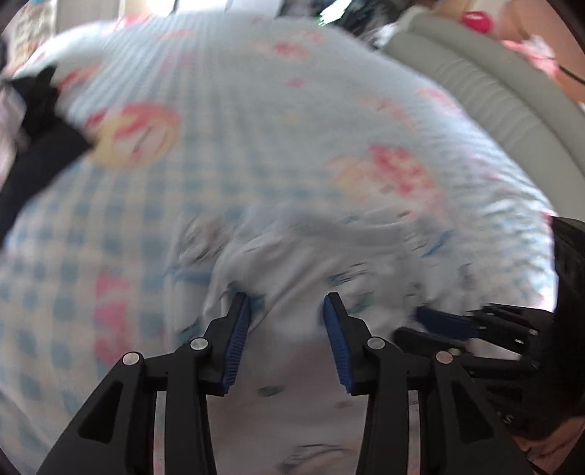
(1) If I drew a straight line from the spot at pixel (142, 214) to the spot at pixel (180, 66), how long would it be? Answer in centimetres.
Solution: about 34.9 centimetres
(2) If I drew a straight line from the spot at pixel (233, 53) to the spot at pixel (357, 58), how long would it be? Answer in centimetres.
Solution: about 57.7 centimetres
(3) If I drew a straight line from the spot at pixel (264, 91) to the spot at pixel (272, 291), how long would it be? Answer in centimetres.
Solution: about 32.2 centimetres
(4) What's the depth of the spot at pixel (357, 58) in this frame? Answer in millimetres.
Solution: about 716 millimetres
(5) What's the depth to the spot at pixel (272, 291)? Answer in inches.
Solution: about 5.1 inches
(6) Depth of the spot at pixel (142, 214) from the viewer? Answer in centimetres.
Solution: about 13.2 centimetres
